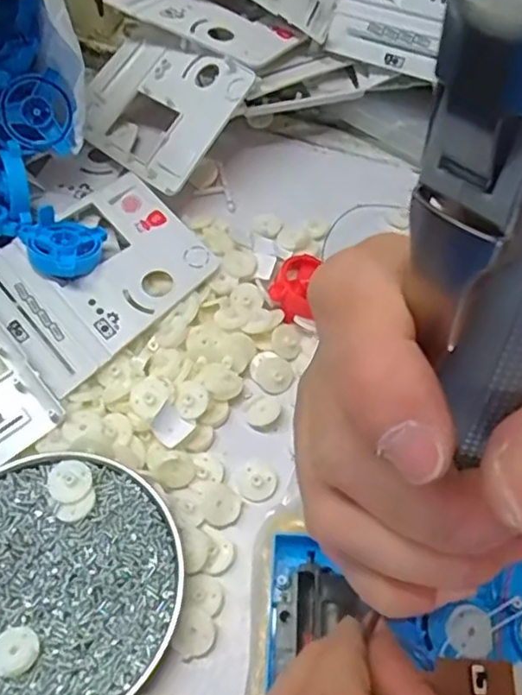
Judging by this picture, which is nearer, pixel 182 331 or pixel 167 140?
pixel 182 331

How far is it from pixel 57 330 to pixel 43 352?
17mm

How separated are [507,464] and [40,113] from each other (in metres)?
0.406

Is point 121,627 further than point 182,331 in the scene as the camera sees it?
No

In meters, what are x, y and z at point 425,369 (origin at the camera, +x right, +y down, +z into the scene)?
(0.029, 0.004, 0.107)

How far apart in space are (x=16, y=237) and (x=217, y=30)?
229 mm

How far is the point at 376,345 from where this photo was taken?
0.109 metres

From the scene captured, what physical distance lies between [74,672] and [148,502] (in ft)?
0.286

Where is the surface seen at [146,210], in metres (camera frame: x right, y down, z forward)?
(-0.083, -0.100, 0.440)

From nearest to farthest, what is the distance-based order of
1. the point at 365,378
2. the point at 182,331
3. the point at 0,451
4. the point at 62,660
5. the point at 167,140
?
the point at 365,378 < the point at 62,660 < the point at 0,451 < the point at 182,331 < the point at 167,140

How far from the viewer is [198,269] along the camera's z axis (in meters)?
0.421

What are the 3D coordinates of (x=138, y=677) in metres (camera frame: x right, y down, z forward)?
(-0.060, 0.161, 0.302)

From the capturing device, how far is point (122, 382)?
389 mm

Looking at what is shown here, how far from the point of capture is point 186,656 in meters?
0.316

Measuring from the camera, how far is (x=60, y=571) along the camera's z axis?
0.325 m

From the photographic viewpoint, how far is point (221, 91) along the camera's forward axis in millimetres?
455

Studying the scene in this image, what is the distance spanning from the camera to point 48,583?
1.062 ft

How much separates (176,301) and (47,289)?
0.085m

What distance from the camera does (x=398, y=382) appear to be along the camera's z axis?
0.107 m

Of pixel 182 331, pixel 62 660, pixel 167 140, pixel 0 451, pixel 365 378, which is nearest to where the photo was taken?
pixel 365 378

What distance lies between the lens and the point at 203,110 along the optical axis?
45.8 cm

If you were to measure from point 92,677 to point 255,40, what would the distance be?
453 mm
